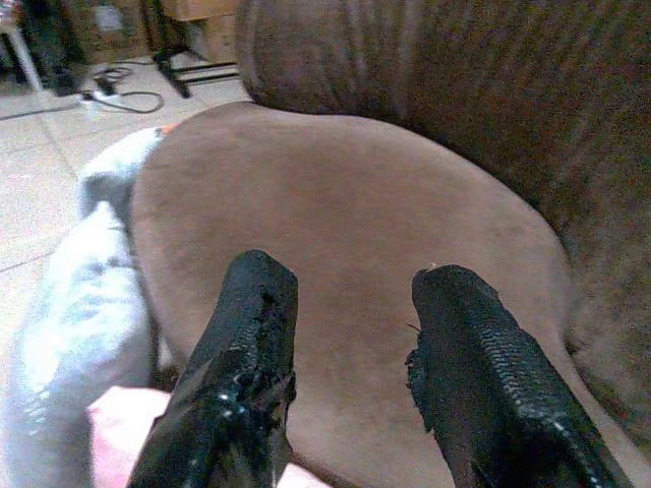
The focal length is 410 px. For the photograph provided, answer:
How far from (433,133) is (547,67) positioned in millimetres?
206

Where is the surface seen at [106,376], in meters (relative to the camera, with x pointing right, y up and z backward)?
(-0.213, -0.130, -0.393)

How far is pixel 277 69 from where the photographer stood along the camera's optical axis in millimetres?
723

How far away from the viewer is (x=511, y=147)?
1.977ft

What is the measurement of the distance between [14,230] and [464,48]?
3.653ft

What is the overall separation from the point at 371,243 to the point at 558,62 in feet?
1.16

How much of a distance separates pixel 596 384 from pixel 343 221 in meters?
0.29

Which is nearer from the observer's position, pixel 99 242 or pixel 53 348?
pixel 53 348

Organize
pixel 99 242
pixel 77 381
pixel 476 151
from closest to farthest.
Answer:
pixel 77 381 → pixel 99 242 → pixel 476 151

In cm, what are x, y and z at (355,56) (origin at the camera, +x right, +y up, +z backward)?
(4.7, 32.1, -71.7)

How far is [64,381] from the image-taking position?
15.95 inches

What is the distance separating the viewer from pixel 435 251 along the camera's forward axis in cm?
46.4

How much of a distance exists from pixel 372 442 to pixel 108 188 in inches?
21.18

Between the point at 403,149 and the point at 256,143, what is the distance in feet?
0.75

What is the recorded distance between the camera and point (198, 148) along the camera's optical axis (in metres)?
0.59

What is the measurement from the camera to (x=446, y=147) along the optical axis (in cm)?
70.2

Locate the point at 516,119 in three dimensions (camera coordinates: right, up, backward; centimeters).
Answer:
(26.7, 17.3, -58.6)

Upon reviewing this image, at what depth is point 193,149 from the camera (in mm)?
596

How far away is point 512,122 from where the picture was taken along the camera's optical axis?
0.59 m

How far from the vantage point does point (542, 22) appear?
1.804 feet

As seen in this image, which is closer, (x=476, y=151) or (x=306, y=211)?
(x=306, y=211)

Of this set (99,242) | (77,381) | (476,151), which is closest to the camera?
(77,381)
